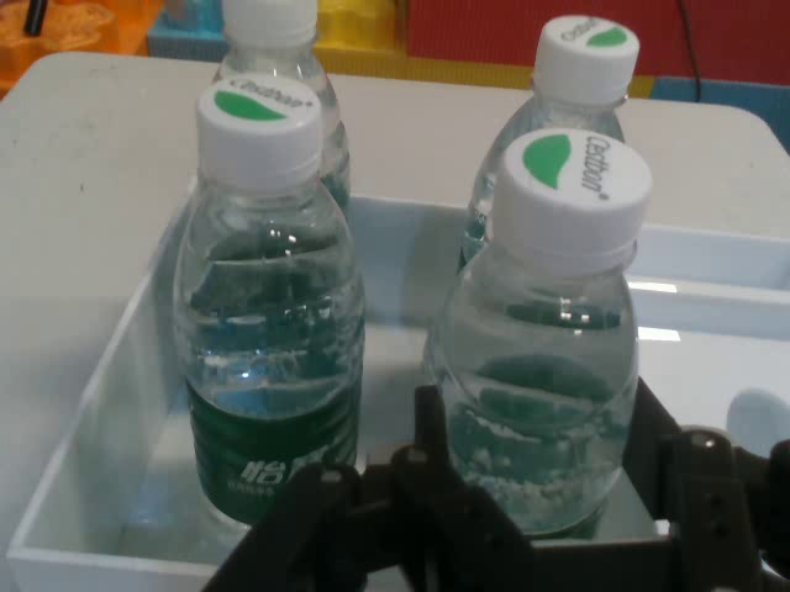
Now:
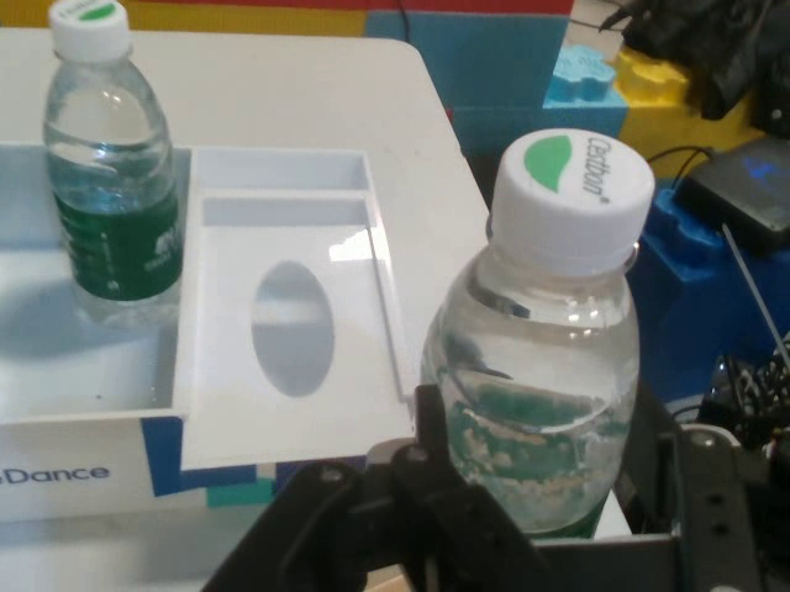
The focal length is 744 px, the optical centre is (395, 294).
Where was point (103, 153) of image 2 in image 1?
hidden
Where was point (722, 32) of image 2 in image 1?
out of view
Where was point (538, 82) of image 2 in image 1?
out of view
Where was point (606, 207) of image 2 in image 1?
moved
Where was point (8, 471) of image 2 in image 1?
out of view
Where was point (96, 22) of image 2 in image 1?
[611, 54]
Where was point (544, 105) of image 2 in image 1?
out of view
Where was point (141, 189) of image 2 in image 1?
hidden
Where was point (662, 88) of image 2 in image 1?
out of view
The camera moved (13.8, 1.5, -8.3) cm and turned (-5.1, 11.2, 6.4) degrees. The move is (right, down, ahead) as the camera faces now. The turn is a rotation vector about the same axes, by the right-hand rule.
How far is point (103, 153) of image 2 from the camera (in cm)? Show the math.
In image 1: hidden, so can't triangulate
Depth ≈ 35.2 cm
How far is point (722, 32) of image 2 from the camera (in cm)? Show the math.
In image 1: out of view, so can't triangulate
Depth ≈ 119.2 cm
